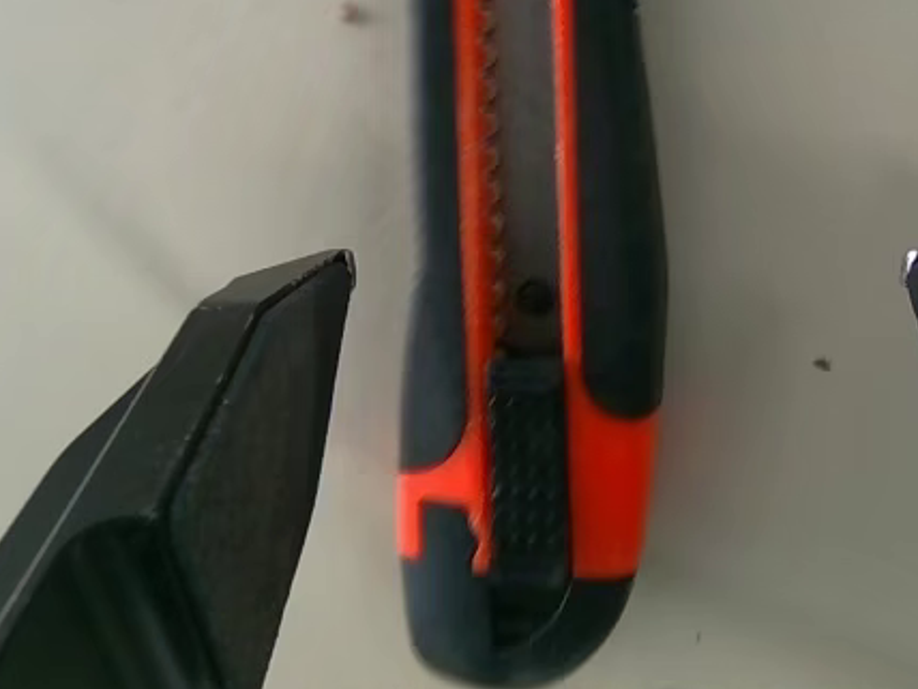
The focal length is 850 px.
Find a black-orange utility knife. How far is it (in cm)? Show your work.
Position in the image: (528, 213)
Edges: (419, 202), (661, 206)
Apparent size = sqrt((661 - 419)**2 + (206 - 202)**2) = 242 px
Actual size ~ 3.0 cm
Depth = focal length * actual size / apparent size = 850 * 3.0 / 242 = 10.5 cm
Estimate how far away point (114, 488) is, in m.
0.060
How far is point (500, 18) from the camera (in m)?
0.112
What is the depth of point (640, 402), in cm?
10.2
